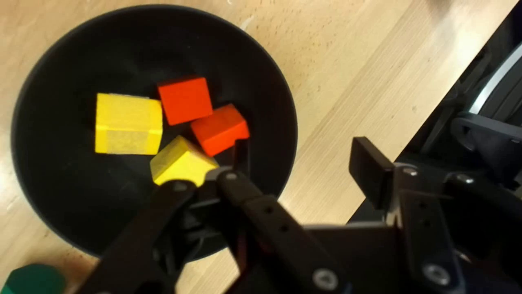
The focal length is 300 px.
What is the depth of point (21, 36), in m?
0.209
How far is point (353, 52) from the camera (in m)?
0.302
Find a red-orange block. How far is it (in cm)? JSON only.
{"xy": [187, 101], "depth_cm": 22.3}
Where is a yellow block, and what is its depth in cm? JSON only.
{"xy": [128, 123], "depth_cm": 20.1}
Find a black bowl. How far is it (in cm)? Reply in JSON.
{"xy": [61, 192], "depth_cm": 20.5}
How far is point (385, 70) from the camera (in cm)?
32.2
